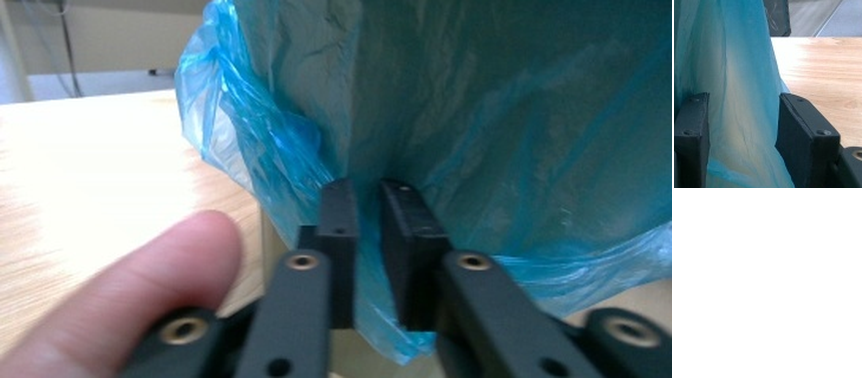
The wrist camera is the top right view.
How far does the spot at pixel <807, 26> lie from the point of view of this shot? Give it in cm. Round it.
Around 225cm.
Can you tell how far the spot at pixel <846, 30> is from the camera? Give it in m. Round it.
Roughly 2.06m.
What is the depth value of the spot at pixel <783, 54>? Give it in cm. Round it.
Somewhere near 43cm.
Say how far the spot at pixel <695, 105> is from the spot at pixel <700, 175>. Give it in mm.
About 26mm, straight-line.
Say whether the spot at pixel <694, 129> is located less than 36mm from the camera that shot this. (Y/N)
N
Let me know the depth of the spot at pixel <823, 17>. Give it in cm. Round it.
Maybe 239cm.
